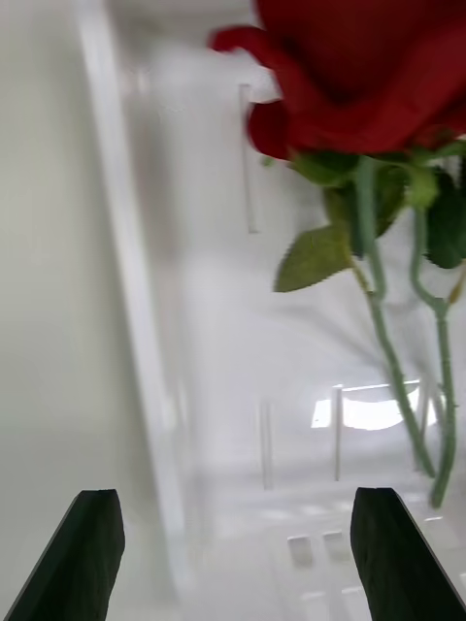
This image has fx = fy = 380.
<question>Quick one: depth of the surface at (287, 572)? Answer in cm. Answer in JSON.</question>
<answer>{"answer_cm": 25.5}</answer>
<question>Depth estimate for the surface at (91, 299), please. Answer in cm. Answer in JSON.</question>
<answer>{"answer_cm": 22.6}</answer>
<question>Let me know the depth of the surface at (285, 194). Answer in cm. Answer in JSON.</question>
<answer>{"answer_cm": 21.4}</answer>
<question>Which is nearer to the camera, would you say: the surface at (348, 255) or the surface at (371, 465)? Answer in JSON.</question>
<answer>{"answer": "surface at (348, 255)"}</answer>
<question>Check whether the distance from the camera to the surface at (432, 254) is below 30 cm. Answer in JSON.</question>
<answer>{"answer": true}</answer>
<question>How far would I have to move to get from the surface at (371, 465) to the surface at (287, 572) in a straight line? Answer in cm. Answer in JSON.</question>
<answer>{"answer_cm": 9.3}</answer>
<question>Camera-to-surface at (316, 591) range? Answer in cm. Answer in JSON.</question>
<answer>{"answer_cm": 24.3}</answer>
